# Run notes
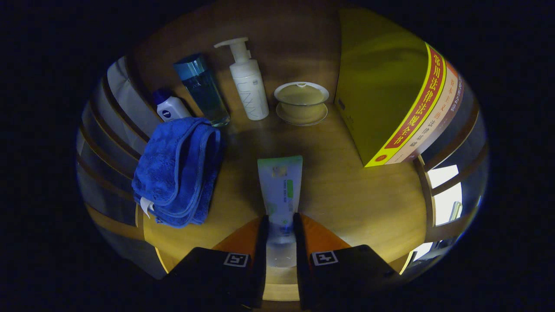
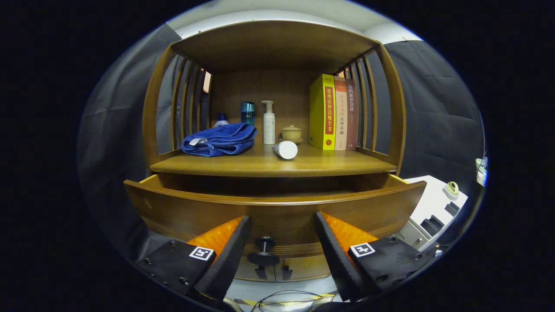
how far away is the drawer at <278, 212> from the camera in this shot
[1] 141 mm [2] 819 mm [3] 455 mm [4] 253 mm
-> 1
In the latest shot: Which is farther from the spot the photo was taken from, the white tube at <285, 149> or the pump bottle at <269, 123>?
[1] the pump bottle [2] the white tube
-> 1
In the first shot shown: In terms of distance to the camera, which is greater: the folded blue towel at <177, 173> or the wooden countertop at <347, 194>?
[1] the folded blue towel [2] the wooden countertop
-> 2
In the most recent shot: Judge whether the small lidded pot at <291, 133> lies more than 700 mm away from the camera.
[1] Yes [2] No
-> 2
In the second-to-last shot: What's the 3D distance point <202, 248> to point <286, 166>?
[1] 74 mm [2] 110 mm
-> 2
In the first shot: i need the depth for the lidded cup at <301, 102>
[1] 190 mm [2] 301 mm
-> 1
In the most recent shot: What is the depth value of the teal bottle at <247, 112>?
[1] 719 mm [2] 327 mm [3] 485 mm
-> 3
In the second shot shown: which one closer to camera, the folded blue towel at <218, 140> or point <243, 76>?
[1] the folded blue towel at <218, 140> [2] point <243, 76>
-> 1
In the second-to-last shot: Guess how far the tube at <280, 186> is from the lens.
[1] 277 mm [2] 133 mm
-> 2
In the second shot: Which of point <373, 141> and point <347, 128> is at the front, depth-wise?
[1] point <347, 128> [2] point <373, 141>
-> 2
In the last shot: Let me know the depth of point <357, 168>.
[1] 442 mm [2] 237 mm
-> 2
